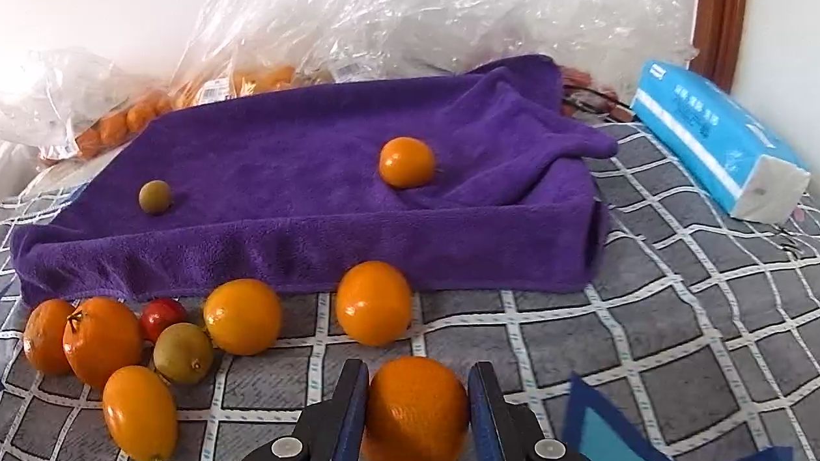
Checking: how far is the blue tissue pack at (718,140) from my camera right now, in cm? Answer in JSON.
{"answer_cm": 21.1}
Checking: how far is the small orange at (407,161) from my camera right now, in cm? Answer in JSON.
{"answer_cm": 22.8}
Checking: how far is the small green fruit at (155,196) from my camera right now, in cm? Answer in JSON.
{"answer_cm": 23.1}
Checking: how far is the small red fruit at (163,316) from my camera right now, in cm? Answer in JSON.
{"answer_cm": 15.4}
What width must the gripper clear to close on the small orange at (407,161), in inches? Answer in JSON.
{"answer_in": 1.4}
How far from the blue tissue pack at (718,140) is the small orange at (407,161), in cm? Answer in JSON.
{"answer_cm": 21.8}
